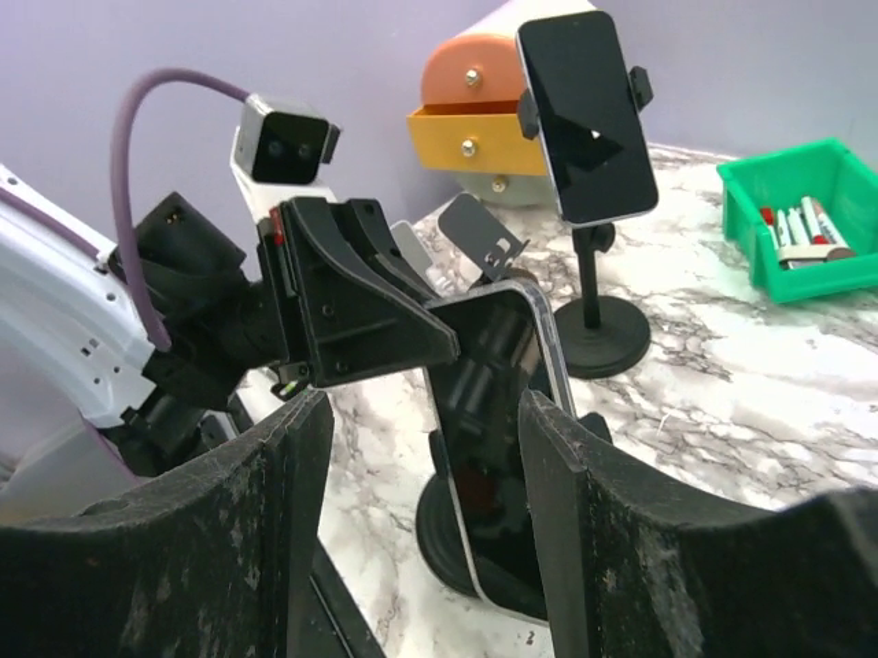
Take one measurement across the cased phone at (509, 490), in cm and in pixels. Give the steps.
Actual size ≈ 14.8 cm
Edge pixels: (488, 284), (522, 609)
Size in the image = √((522 - 488)² + (609 - 284)²) = 327 px
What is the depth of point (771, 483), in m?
0.412
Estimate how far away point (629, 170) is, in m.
0.359
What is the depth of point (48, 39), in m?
0.589
